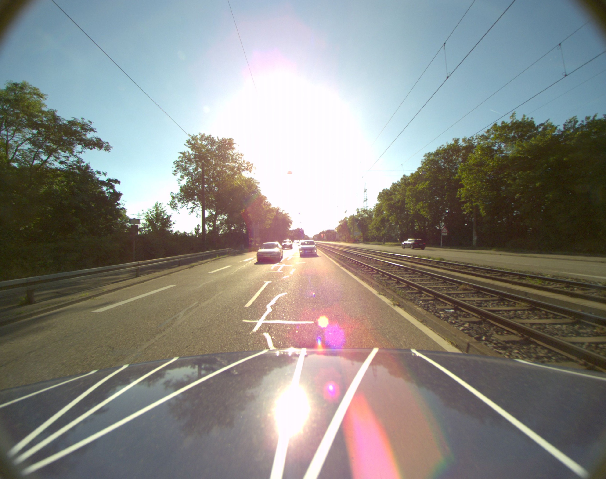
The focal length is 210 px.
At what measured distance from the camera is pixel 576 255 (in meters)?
18.0

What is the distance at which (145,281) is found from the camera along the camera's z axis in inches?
357

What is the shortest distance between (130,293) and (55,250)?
589 cm

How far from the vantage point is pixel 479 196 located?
25.3m

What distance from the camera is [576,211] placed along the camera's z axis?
17.1m

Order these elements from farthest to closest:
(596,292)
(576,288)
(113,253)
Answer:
(113,253) > (576,288) > (596,292)

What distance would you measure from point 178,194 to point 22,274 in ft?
84.9

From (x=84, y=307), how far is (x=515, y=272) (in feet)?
54.8

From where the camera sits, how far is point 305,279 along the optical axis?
8879 millimetres

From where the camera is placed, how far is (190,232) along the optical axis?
28.3 m

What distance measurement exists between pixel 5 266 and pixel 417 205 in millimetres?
47358

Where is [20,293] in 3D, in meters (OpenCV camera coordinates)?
(-6.73, 1.22, 5.05)

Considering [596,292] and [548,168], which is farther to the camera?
[548,168]

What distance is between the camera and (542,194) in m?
18.8

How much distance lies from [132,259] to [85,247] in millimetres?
2411

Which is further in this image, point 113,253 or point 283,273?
point 113,253

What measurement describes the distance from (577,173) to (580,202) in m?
2.49

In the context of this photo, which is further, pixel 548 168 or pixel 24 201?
pixel 548 168

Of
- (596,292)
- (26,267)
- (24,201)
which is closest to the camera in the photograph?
(596,292)

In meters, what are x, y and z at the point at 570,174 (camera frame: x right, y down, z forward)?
(21.89, -5.50, 17.48)

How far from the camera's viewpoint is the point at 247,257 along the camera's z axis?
21829mm

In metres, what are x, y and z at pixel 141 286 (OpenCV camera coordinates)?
(-6.44, 1.77, 8.42)

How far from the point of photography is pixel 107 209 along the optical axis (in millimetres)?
15742
